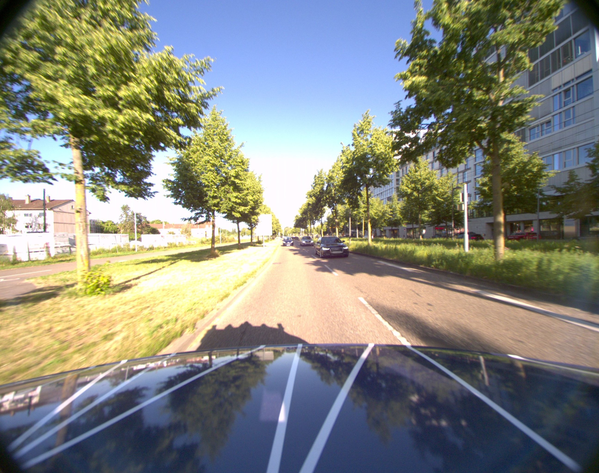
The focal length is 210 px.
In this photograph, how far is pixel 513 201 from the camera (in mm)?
25587

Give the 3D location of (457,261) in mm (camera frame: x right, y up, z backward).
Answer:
(5658, -818, -7603)

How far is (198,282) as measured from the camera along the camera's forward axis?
7.76 metres

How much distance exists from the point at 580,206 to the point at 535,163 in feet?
38.1

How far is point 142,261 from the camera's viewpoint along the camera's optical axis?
14.6m

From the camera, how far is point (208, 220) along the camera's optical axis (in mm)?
17050

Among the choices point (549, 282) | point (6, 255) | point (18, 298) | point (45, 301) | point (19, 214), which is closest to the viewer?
point (549, 282)

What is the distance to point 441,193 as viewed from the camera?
24333mm

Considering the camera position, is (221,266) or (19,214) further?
(19,214)

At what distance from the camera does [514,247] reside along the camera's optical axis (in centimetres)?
1428

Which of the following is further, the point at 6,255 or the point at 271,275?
the point at 6,255

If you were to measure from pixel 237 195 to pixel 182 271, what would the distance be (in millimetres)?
7124

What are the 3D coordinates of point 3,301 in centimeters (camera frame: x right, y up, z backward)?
(-840, -176, -594)

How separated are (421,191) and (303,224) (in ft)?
135

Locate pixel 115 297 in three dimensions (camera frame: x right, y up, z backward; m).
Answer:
(-5.33, -1.68, -6.06)

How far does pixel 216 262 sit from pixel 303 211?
34.3 metres

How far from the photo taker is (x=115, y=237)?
22.4m

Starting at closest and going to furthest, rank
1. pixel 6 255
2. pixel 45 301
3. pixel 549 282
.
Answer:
pixel 549 282 → pixel 45 301 → pixel 6 255

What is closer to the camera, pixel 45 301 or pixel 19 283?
pixel 45 301

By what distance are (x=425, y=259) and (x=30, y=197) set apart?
84844mm

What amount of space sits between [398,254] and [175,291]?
33.3 ft

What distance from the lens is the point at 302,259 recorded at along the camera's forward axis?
578 inches

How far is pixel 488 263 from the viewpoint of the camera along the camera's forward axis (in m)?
6.83
